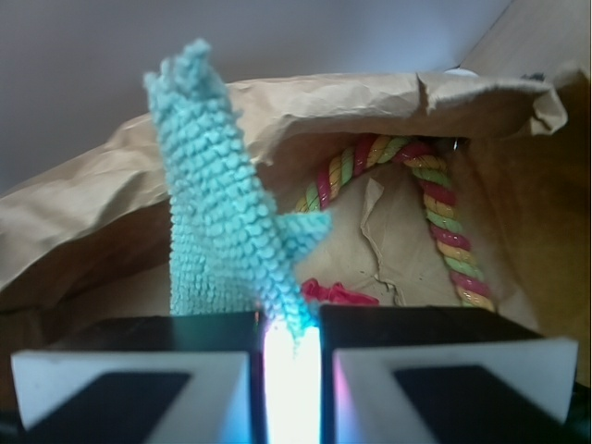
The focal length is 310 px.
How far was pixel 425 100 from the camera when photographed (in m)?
0.09

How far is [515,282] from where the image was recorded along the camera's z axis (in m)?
0.18

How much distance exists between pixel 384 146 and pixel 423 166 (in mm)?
26

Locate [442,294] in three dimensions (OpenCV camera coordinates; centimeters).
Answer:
(10.6, 4.5, 19.6)

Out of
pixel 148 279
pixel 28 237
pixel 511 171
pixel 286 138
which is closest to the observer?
pixel 28 237

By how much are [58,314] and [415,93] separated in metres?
0.22

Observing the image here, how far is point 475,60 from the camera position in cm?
22.8

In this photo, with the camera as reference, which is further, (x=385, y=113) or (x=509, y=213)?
(x=509, y=213)

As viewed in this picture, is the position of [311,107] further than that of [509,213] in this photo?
No

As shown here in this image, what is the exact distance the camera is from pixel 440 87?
9.1cm

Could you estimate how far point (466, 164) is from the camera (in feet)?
0.59

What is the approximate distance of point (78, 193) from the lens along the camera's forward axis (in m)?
0.07

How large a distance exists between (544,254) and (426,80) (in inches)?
5.01

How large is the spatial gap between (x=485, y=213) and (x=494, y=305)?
6.0cm

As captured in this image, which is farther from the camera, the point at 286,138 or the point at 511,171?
the point at 511,171

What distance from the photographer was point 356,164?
0.621 feet

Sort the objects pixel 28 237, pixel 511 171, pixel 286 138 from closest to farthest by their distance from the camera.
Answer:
pixel 28 237
pixel 286 138
pixel 511 171

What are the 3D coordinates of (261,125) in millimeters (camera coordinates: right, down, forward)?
(-6, -30, 92)

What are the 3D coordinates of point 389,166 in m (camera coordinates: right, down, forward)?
(0.071, -0.039, 0.199)

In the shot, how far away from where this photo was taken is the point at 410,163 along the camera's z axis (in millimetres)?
186

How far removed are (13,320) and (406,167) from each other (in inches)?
9.51

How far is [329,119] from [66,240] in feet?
0.26

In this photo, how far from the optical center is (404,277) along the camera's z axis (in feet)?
0.65
